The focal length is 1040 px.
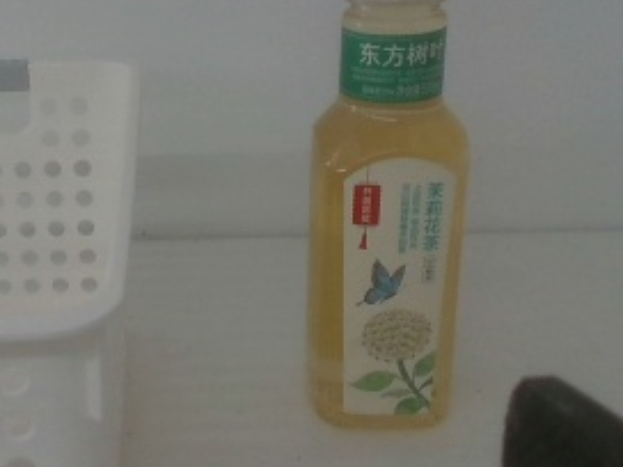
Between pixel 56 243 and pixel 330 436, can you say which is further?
pixel 56 243

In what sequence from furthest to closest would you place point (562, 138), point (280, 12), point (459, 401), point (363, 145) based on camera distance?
point (562, 138) > point (280, 12) > point (459, 401) > point (363, 145)

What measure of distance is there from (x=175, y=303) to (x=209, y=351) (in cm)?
5.7

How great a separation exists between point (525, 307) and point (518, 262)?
5.7cm

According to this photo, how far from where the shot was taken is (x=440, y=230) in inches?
16.81

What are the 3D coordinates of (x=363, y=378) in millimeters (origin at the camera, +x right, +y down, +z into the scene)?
(21, 62, 454)

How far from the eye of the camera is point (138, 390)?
0.501 metres

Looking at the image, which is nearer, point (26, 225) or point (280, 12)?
point (26, 225)

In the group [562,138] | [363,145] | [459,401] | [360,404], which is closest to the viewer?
[363,145]

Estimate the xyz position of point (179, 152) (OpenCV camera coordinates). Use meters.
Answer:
(-0.080, -0.050, 0.632)

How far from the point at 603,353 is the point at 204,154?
0.819ft

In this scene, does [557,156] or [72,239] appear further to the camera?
[557,156]

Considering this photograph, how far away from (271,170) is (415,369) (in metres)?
0.223

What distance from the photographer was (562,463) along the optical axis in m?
0.109

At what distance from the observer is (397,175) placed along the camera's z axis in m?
0.412

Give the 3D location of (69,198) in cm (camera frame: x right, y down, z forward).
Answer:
(-12.1, -1.8, 51.1)

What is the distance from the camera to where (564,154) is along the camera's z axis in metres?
0.661

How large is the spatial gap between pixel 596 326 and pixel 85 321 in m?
0.375

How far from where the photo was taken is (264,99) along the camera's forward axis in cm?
62.4

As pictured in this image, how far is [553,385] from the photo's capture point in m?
0.121

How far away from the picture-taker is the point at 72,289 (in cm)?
53.3

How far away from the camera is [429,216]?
0.422m
